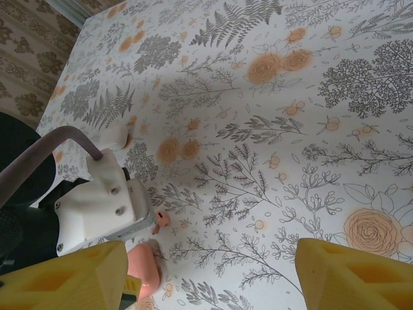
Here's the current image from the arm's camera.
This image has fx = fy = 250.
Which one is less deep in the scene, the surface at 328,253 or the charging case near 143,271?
Closer: the surface at 328,253
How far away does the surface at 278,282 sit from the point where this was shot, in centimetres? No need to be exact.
Roughly 23 centimetres from the viewpoint.
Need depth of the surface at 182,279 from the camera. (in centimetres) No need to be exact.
The surface at 182,279 sits about 28 centimetres away.
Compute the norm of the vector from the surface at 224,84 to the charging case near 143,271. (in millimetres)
Best guess: 260 millimetres.
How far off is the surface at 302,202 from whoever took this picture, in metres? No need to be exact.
Its depth is about 0.24 metres.
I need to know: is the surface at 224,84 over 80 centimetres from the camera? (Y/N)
N
